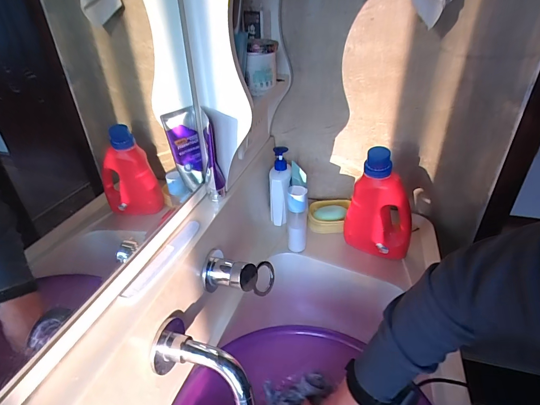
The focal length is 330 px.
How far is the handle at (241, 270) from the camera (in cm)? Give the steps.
Opposite edges: (203, 268), (273, 285)
Physical span ~ 12.0 cm
Span in pixels = sqrt((273 - 203)**2 + (285 - 268)**2) = 72 px
Distance = focal length * physical span / span in pixels = 330 * 12.0 / 72 = 55.0 cm
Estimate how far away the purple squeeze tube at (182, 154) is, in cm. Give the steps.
Opposite edges: (173, 111), (197, 188)
Physical span ~ 13.7 cm
Span in pixels = sqrt((197 - 173)**2 + (188 - 111)**2) = 81 px
Distance = focal length * physical span / span in pixels = 330 * 13.7 / 81 = 55.8 cm
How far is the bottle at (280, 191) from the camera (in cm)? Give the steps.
Opposite edges: (280, 146), (280, 226)
Physical span ~ 19.7 cm
Span in pixels = 226 - 146 = 80 px
Distance = focal length * physical span / span in pixels = 330 * 19.7 / 80 = 81.3 cm
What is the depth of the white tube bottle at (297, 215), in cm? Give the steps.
Opposite edges: (297, 185), (296, 253)
Physical span ~ 15.2 cm
Span in pixels = sqrt((297 - 296)**2 + (253 - 185)**2) = 68 px
Distance = focal length * physical span / span in pixels = 330 * 15.2 / 68 = 73.8 cm
